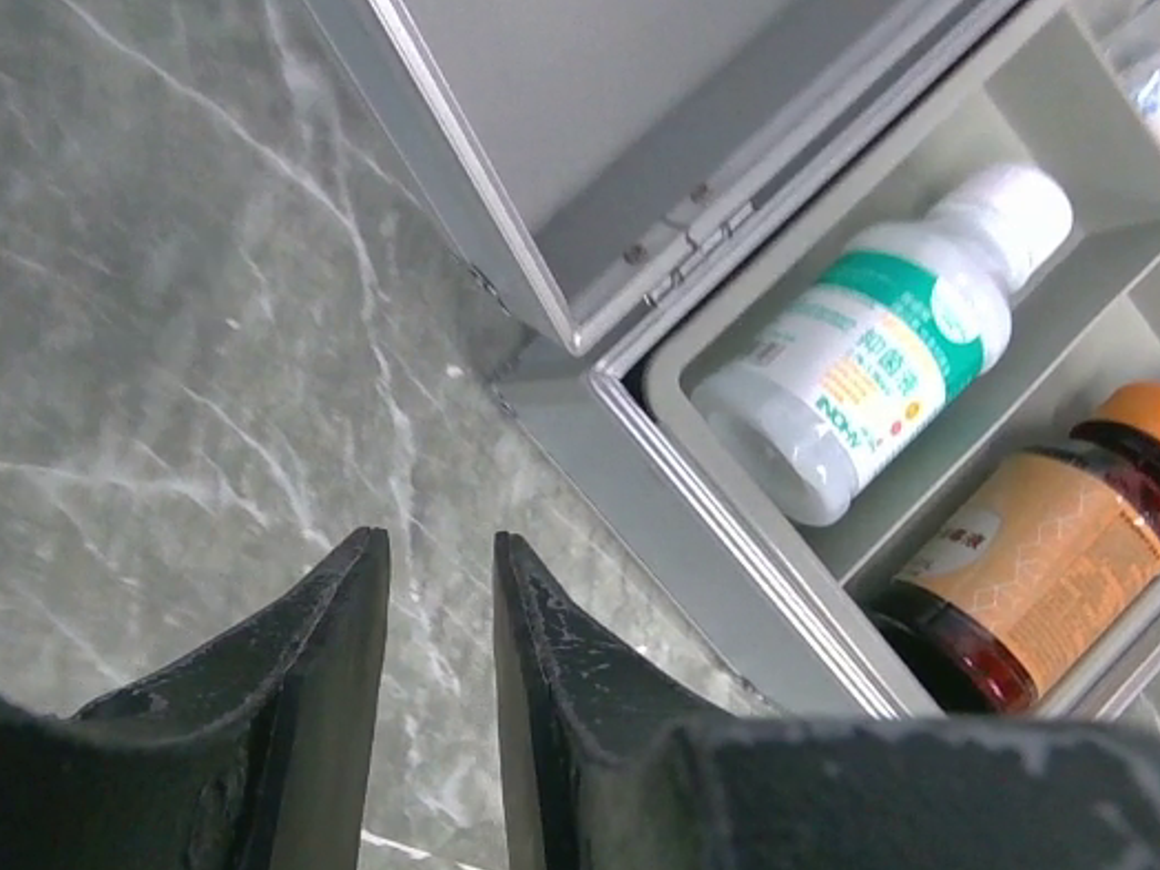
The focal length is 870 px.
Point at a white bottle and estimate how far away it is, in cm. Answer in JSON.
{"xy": [906, 317], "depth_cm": 19.6}
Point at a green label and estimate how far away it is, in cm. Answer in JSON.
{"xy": [886, 280], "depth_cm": 20.0}
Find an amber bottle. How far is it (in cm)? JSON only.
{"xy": [1023, 578], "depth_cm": 20.8}
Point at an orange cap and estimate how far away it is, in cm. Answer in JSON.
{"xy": [1147, 406], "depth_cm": 22.6}
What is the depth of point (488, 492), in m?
0.305
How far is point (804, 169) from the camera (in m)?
0.194
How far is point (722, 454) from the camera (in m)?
0.198
